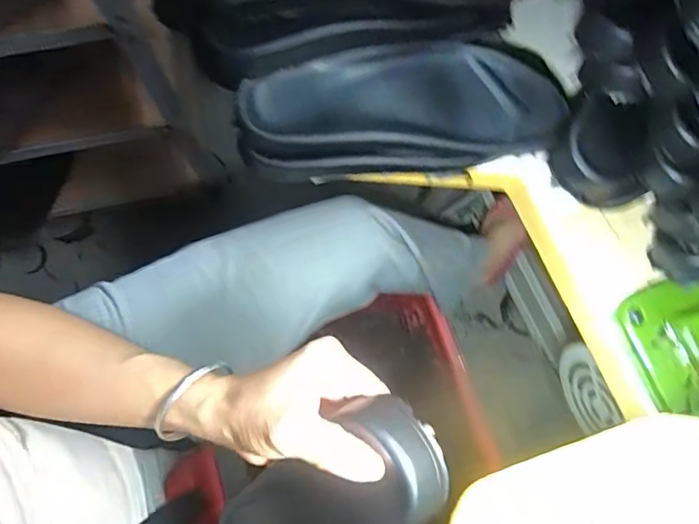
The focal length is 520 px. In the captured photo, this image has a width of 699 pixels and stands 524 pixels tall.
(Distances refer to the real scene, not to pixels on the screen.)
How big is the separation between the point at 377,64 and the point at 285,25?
8.2cm

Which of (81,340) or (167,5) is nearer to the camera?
(81,340)

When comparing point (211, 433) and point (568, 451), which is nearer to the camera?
point (568, 451)

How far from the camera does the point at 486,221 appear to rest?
935 mm

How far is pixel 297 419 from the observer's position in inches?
10.95

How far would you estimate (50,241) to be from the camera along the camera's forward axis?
3.386 ft

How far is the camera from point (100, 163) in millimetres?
959

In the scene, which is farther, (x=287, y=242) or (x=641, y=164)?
(x=287, y=242)

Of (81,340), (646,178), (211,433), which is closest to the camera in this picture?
(211,433)

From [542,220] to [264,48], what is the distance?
0.951 feet

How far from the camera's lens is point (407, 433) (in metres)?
0.271

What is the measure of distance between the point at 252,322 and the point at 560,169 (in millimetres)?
340

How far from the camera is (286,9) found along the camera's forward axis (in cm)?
40.3

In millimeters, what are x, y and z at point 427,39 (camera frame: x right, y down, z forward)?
(68, -192, 441)

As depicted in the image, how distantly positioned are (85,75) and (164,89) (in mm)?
113

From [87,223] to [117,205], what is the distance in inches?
2.87

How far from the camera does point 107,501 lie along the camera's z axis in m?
0.422

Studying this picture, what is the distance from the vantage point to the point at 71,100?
808mm

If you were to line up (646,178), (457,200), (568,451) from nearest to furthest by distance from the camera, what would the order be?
(568,451), (646,178), (457,200)

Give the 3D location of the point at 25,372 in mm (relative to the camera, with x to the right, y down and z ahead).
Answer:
(-214, 73, 344)

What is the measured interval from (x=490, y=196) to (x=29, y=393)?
80.6cm

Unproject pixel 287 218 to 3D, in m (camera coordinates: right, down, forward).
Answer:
(-0.069, -0.049, 0.576)

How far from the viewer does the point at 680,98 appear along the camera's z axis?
1.246 feet
